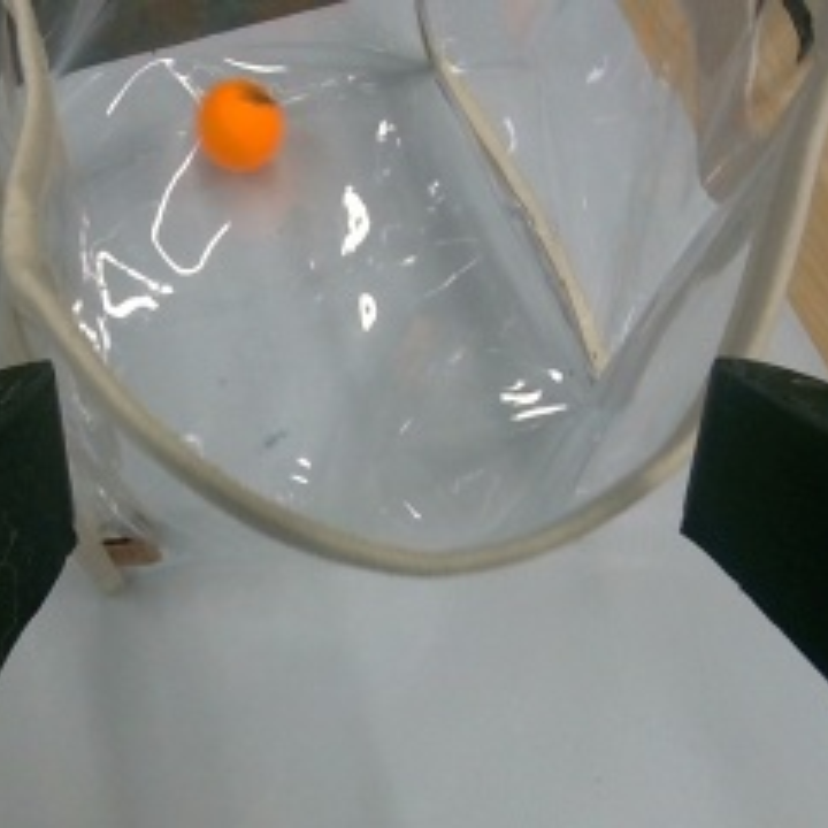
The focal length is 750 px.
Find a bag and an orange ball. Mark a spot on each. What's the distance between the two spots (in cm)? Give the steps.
Bag: pixel (384, 336), depth ≈ 34.6 cm
Orange ball: pixel (239, 119), depth ≈ 36.0 cm
Difference in the image plane ≈ 12.6 cm
Depth difference = 36.0 - 34.6 = 1.4 cm
Total distance = √(difference in the image plane² + depth difference²) = √(12.6² + 1.4²) = 12.7 cm
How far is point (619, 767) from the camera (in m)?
0.288
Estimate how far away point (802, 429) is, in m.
0.081
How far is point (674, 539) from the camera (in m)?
0.315
